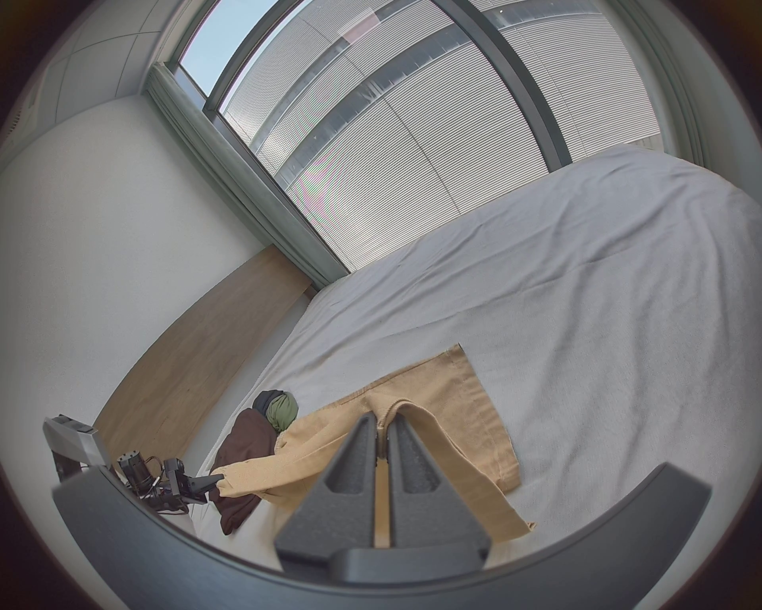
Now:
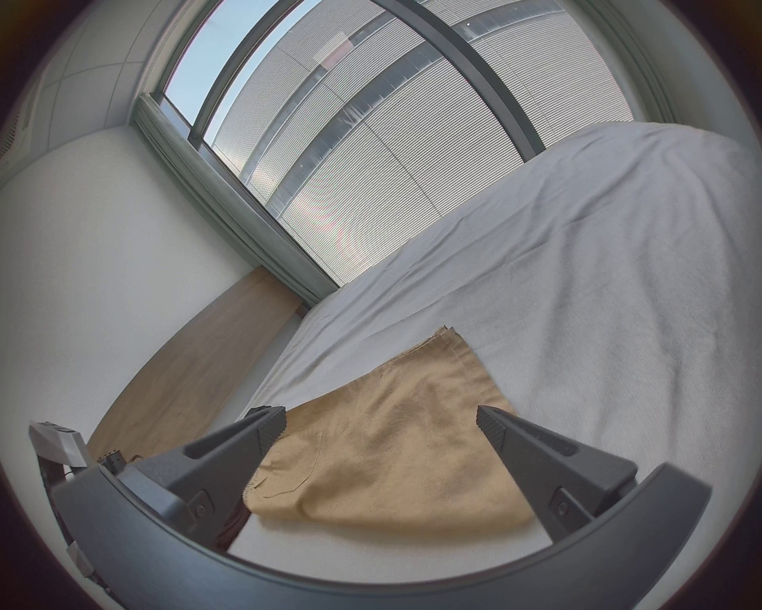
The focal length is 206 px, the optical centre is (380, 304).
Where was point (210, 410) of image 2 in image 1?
[218, 388]
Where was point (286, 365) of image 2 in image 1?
[295, 349]
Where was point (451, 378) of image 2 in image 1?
[458, 392]
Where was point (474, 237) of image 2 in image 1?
[492, 251]
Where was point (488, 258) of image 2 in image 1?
[505, 280]
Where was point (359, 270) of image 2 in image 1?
[371, 256]
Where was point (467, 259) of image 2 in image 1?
[484, 275]
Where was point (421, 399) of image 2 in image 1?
[435, 411]
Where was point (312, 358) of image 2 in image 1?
[324, 347]
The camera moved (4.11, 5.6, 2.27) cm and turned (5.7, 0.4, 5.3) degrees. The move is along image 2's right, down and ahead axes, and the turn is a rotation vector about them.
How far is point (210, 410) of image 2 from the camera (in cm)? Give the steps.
Same point in image 1: (218, 388)
Lens distortion: too large to triangulate
Depth by eye ~ 69.3 cm
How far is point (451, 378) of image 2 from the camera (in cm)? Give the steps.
Same point in image 1: (458, 392)
Lens distortion: too large to triangulate
Depth by eye ~ 22.8 cm
